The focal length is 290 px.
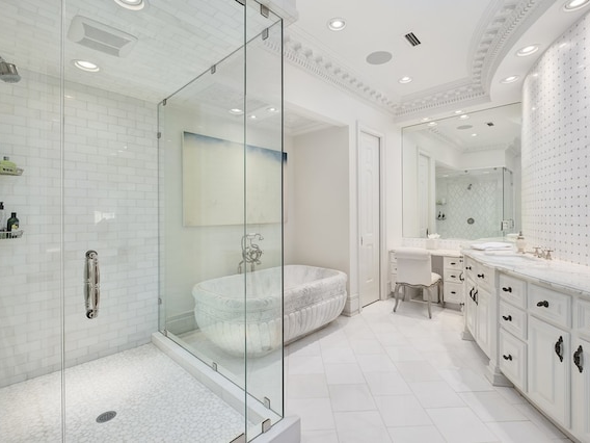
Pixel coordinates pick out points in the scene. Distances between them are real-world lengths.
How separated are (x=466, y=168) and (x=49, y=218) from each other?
475 cm

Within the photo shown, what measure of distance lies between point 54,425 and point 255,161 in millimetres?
2116

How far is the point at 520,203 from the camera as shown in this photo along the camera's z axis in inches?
127

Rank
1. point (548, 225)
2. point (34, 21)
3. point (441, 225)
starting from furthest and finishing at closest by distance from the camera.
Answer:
point (441, 225), point (548, 225), point (34, 21)

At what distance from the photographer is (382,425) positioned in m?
1.75

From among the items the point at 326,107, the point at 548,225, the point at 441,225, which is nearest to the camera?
the point at 548,225

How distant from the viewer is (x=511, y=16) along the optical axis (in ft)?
7.50

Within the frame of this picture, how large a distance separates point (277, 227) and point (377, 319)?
224cm

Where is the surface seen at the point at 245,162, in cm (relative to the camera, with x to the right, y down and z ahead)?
(-38, -46, 227)

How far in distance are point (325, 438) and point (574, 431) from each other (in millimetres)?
1300

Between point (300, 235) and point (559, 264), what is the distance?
292 centimetres

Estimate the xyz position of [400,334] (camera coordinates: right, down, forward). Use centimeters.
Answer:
(117, 124, 311)

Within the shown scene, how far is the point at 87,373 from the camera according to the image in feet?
7.62

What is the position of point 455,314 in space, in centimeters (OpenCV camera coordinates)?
(215, 124, 372)

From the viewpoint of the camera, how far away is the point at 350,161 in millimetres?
3687

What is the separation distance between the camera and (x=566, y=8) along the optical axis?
6.26 feet

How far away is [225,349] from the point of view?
86.0 inches

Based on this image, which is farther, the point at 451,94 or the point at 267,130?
the point at 451,94

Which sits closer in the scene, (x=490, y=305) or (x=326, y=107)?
(x=490, y=305)

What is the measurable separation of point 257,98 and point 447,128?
11.0 ft

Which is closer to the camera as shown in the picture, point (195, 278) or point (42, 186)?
point (42, 186)

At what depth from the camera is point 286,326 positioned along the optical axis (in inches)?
105

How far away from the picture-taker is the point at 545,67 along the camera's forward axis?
2418mm
